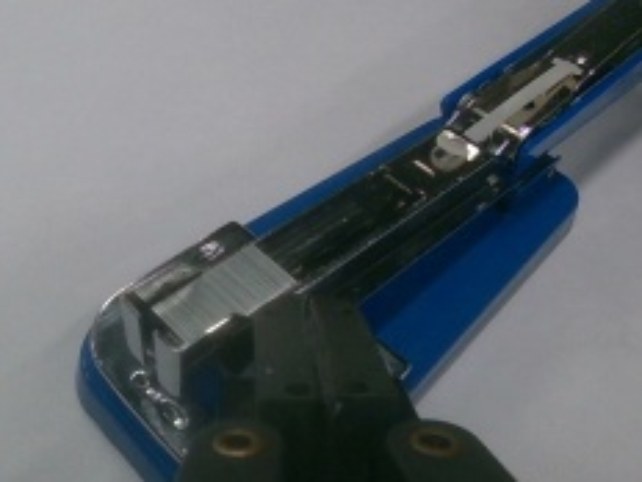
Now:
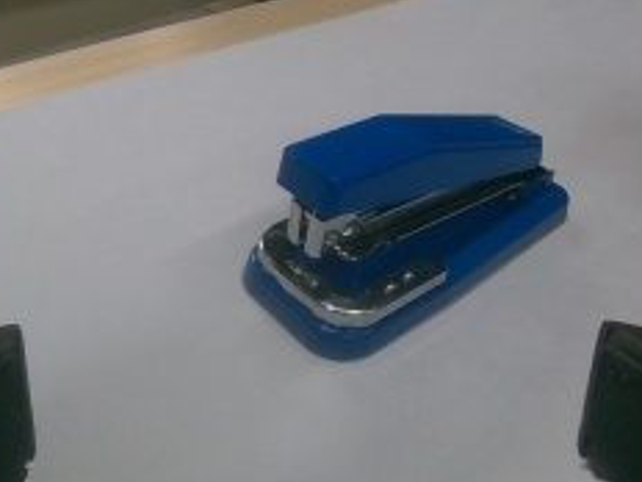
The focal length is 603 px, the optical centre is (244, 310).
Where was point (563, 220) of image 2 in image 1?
[569, 226]
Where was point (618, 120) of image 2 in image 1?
hidden
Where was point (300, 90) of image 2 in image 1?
[183, 20]
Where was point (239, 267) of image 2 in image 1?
[77, 355]
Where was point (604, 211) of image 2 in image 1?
[622, 204]
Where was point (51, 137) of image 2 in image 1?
out of view
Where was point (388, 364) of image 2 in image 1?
out of view
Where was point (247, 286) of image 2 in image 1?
[86, 402]
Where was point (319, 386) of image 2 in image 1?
out of view
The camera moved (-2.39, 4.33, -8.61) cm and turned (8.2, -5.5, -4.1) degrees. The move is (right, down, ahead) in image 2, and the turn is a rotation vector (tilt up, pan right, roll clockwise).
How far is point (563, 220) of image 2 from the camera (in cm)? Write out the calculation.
Match in image 1: (569, 226)
Lens distortion: small
Without the rotation = (569, 226) rotated by (-8.2, 5.5, 4.1) degrees = (648, 337)
Parallax in y = 337 − 220 = 117 px
Pixels from centre = 337 − 310 = 27 px
Depth = (focal length × move down − pixels from centre × move ahead) / parallax = (603 × 4.33 − 27 × (-8.61)) / 117 = (2610.99 − (-232.47)) / 117 = 2843.46 / 117 = 24.3 cm
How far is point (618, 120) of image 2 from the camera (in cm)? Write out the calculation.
Match in image 1: hidden, so can't triangulate
Depth by eye ≈ 30.5 cm
